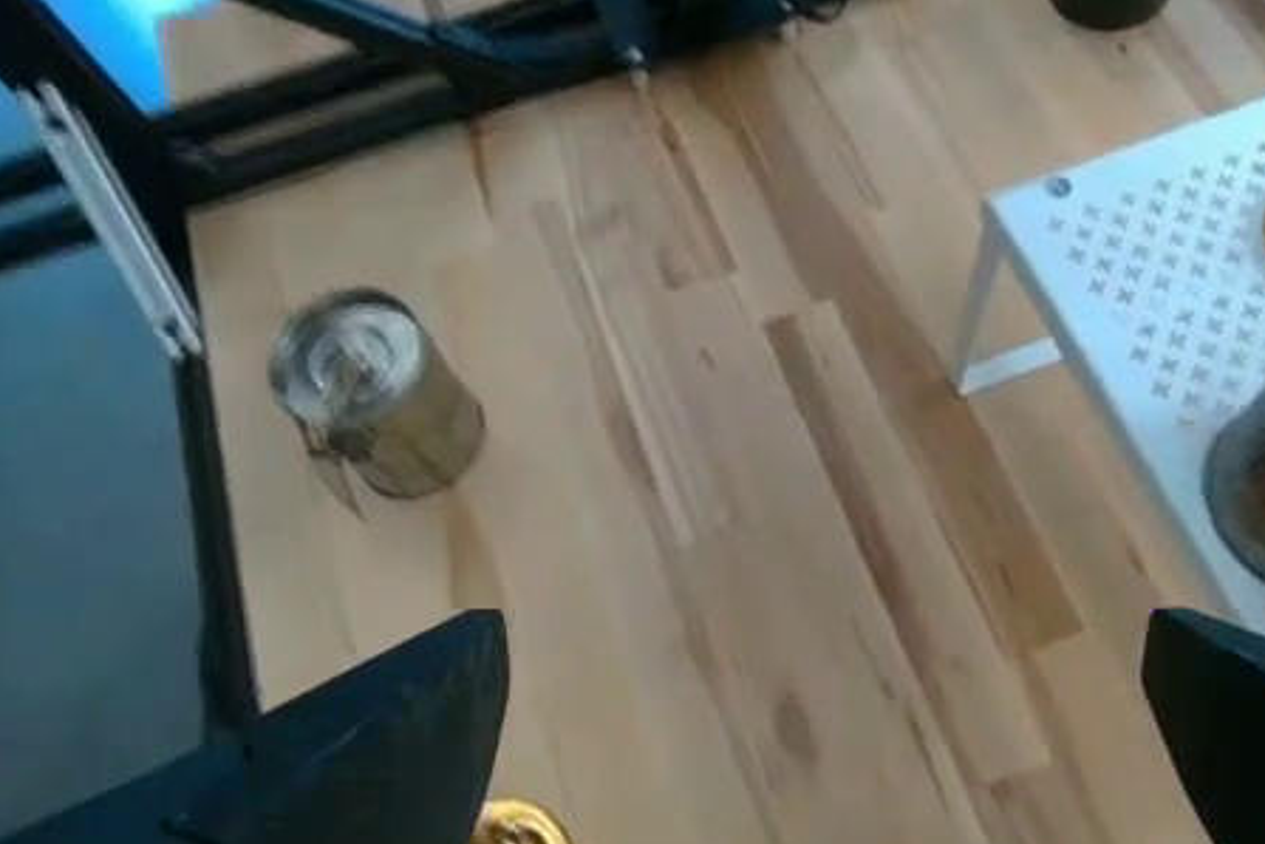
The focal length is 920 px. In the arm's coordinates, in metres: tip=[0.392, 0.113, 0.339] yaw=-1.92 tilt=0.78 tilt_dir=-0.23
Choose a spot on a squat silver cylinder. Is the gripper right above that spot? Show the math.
Squat silver cylinder: at (386, 412)
Where the gripper would land: (872, 824)
Offset right in the image ≈ -0.221 m
Offset up in the image ≈ 0.181 m
Image right, in the arm's axes = (cos(yaw), sin(yaw)) = (cos(-1.92), sin(-1.92)) = (-0.342, -0.940)
Image up, in the arm's axes = (-sin(yaw), cos(yaw)) = (0.940, -0.342)
Move = offset right × image right + offset up × image up = -0.221 × (-0.342, -0.940) + 0.181 × (0.940, -0.342) = (0.246, 0.146) m
New position = tip + move = (0.392, 0.113) + (0.246, 0.146) = (0.638, 0.259) m
Length of the move = √(0.246² + 0.146²) = 0.286 m
Lined up (within 0.02 m)? 0.286 ≥ 0.02, so no
